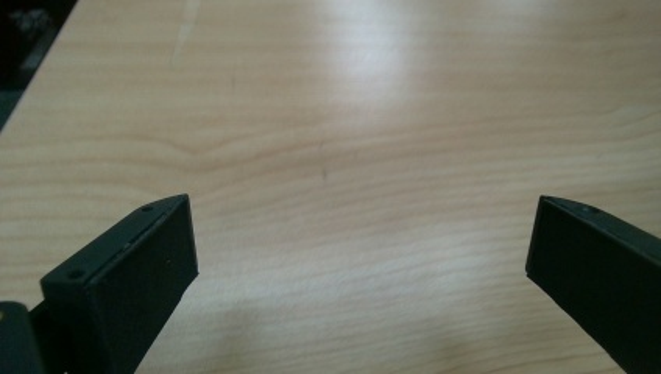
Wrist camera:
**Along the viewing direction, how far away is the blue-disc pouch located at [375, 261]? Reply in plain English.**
This photo doesn't show any blue-disc pouch.

